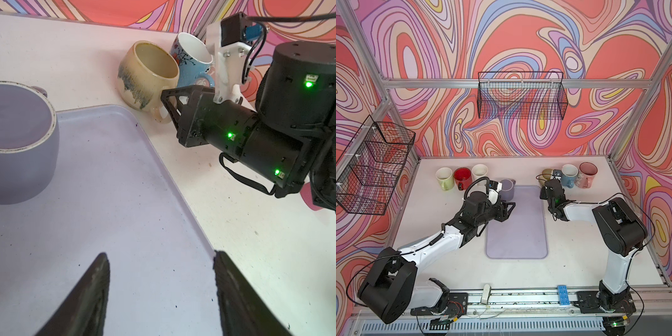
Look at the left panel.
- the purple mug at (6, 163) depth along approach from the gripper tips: 8.7 cm
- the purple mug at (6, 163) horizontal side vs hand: left
